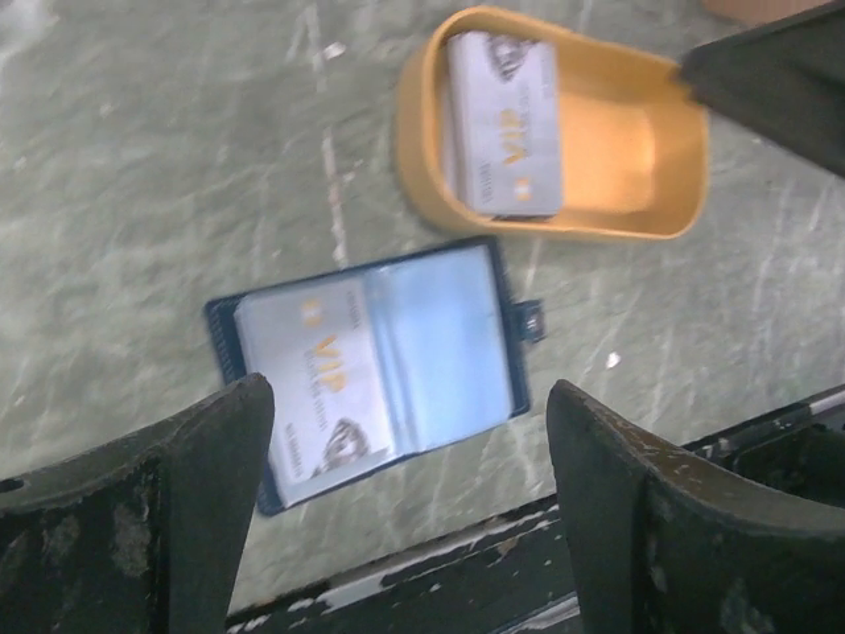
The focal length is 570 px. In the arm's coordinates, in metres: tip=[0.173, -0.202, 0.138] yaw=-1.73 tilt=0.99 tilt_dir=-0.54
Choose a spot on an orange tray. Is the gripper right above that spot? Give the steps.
Orange tray: pixel (633, 122)
Going straight down, the gripper lands at: (283, 357)
Error right in the picture ≈ 0.221 m
Error up in the picture ≈ 0.146 m
Picture right, in the arm's axes = (cos(yaw), sin(yaw)) = (cos(-1.73), sin(-1.73)) = (-0.159, -0.987)
Picture up, in the arm's axes = (-sin(yaw), cos(yaw)) = (0.987, -0.159)
Move = error right * picture right + error up * picture up = 0.221 * (-0.159, -0.987) + 0.146 * (0.987, -0.159) = (0.109, -0.241) m
Target = tip + move = (0.173, -0.202) + (0.109, -0.241) = (0.282, -0.443) m
Length of the move = sqrt(0.109^2 + (-0.241)^2) = 0.265 m
Lined up (within 0.02 m)? 0.265 >= 0.02, so no
